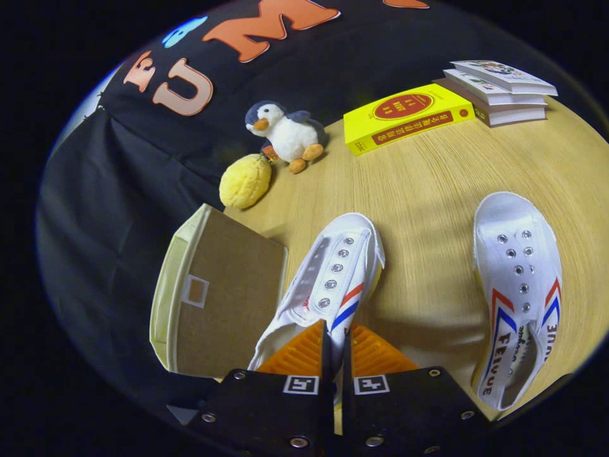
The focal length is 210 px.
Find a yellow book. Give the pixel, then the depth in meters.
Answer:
(405, 118), 0.293 meters

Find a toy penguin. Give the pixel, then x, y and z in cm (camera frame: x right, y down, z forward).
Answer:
[287, 134], at (-4.7, -25.5, 44.8)

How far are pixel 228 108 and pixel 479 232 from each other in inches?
35.38

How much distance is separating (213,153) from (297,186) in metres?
0.751

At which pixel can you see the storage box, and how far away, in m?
(228, 298), 0.251 m

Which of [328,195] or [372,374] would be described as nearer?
[372,374]

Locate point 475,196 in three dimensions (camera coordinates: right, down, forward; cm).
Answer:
(20.4, -4.8, 18.7)

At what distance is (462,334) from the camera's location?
0.132 m

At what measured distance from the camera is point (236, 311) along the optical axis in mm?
252

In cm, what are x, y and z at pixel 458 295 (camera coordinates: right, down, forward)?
(15.2, 7.7, 15.7)

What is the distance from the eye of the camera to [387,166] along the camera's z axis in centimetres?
31.3

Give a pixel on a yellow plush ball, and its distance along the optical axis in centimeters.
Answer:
(245,180), 52.2 centimeters

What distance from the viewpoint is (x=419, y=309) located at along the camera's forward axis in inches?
7.04

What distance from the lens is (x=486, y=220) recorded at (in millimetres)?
138

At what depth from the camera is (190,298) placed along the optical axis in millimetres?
209

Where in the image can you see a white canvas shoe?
(335, 266)

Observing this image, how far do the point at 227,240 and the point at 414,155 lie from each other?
12.71 inches

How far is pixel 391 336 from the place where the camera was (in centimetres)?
18.2

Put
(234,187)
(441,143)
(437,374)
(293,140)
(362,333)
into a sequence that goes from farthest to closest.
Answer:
(234,187), (293,140), (441,143), (362,333), (437,374)

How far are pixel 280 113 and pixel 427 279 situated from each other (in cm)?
48.9

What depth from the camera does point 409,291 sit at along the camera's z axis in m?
0.197

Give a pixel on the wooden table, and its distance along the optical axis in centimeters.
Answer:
(431,178), 24.5 centimeters
